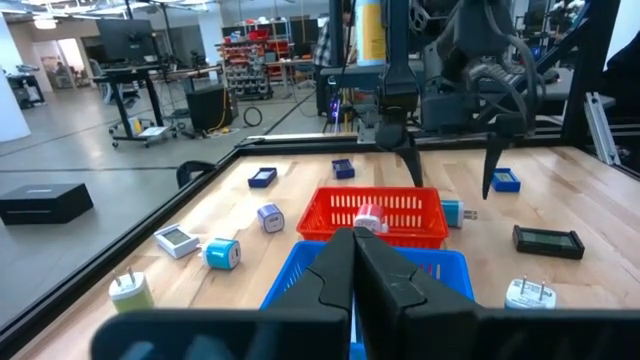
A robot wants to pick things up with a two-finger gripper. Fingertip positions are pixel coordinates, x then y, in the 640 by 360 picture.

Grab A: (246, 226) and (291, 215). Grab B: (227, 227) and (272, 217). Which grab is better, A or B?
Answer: A

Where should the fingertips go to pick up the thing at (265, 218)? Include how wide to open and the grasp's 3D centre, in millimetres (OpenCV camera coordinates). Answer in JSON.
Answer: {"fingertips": [[252, 226], [290, 219]], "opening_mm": 55, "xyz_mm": [-72, 56, 455]}

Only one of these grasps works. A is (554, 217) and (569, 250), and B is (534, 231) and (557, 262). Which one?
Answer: B

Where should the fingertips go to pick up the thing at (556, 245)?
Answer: [[505, 236], [589, 255]]

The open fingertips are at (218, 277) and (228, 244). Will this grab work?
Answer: Yes

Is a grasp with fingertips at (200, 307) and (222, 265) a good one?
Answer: No

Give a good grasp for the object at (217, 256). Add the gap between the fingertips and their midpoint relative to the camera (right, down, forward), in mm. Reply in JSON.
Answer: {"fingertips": [[193, 259], [252, 258]], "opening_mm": 74, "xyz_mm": [-119, 91, 386]}

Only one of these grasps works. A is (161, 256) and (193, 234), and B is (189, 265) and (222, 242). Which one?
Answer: A

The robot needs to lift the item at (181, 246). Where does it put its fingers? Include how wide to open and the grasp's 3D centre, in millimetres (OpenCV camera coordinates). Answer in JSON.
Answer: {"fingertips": [[149, 249], [191, 229]], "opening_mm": 60, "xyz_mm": [-208, 77, 443]}

